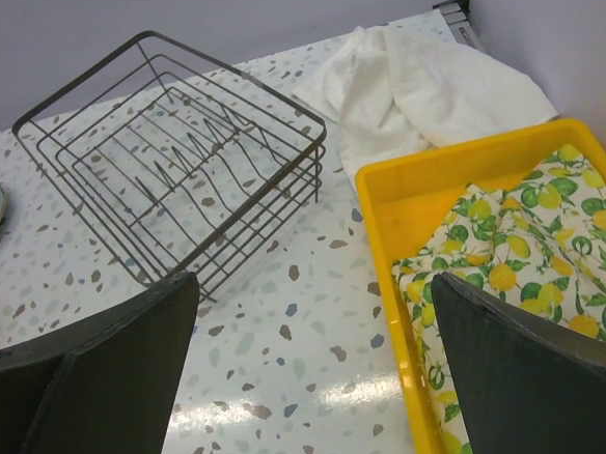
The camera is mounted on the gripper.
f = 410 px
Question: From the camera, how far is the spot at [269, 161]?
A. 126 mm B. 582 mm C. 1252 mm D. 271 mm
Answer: B. 582 mm

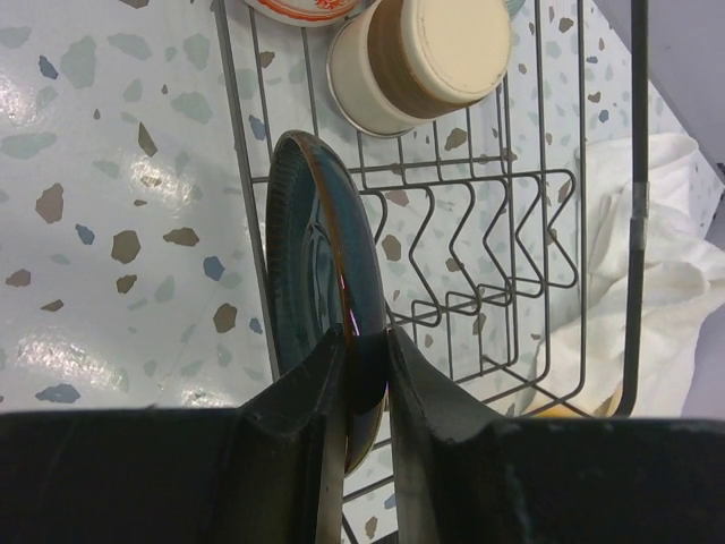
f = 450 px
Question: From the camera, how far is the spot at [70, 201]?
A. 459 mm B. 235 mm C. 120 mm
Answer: B. 235 mm

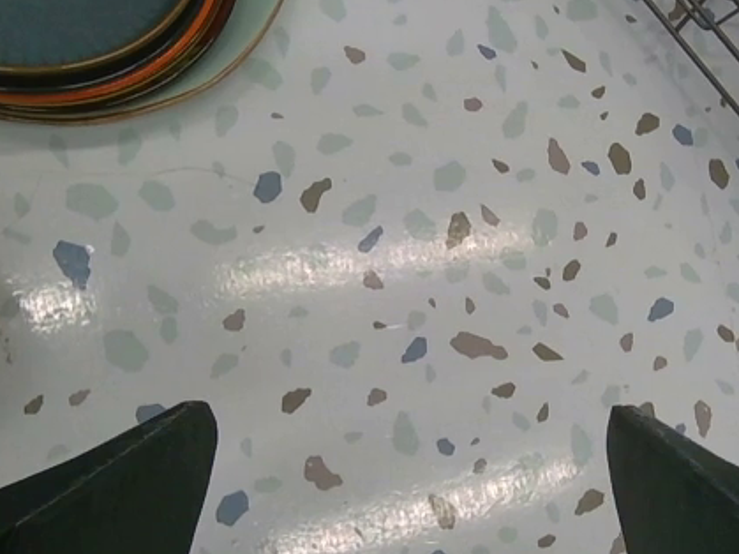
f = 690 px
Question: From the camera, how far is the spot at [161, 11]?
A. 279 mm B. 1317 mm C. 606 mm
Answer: A. 279 mm

